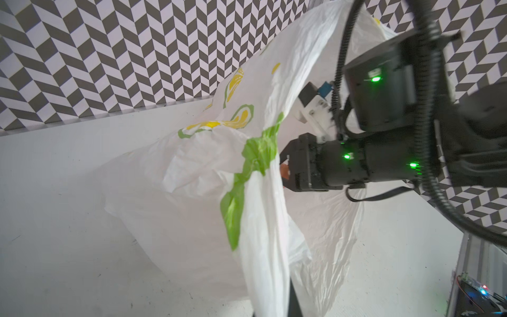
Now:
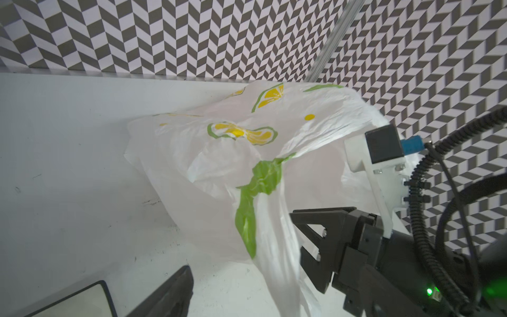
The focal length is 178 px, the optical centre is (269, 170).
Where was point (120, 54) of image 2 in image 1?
[93, 96]
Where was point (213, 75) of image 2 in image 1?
[193, 95]
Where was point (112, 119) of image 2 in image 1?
[93, 161]
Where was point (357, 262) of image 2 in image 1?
moved
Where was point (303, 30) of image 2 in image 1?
[273, 28]
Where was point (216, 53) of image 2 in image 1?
[191, 72]
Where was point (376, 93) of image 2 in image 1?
hidden
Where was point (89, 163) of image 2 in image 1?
[72, 212]
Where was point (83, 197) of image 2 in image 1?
[68, 250]
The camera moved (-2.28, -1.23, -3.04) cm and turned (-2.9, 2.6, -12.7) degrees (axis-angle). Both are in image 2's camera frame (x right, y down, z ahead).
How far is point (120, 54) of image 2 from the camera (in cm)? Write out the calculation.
Match in image 1: (93, 96)
Lens distortion: small, but non-square pixels can throw off triangulation
Depth ≈ 36.3 cm
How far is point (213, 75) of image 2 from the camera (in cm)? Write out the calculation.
Match in image 1: (193, 95)
Lens distortion: small, but non-square pixels can throw off triangulation
Depth ≈ 50.3 cm
